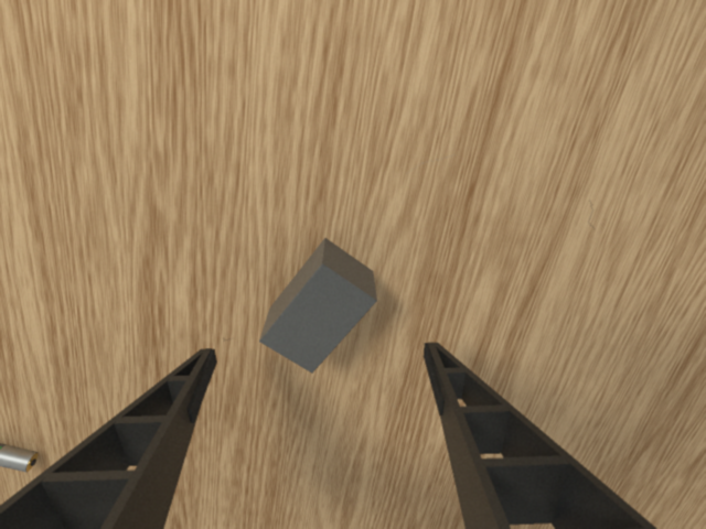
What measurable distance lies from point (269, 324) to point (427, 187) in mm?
87

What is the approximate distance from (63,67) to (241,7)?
0.233ft

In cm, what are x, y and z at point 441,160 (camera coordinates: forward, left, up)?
(18.0, -3.6, 4.3)

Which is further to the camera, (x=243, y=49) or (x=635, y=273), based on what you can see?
(x=635, y=273)

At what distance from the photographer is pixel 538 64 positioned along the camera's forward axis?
166 mm

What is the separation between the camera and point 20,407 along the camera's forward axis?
8.99 inches

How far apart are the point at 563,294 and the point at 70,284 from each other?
0.228 m

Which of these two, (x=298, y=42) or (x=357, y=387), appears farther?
(x=357, y=387)

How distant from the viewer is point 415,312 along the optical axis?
0.685 ft

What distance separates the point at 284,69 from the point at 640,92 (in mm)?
138

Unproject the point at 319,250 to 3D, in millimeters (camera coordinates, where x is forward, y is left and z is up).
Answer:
(186, 14, 6)

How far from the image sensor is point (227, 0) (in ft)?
0.510

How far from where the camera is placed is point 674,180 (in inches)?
7.27

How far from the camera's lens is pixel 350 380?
0.737 ft

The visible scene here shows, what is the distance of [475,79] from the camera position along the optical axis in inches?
6.59

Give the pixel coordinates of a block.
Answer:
(319,306)

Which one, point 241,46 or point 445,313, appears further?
point 445,313

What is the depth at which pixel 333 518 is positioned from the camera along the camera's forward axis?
0.267 m
